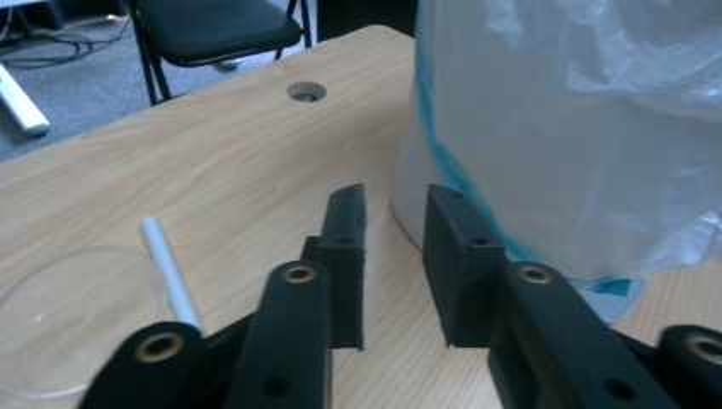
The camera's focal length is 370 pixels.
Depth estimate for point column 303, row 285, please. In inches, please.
3 in, roughly.
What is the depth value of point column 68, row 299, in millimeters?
Close to 258 mm.
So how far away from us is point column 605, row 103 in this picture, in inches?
Roughly 5 in.
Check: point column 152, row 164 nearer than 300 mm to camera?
no
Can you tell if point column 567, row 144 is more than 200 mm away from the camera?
no
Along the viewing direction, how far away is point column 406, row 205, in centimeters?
I'd estimate 31 cm.
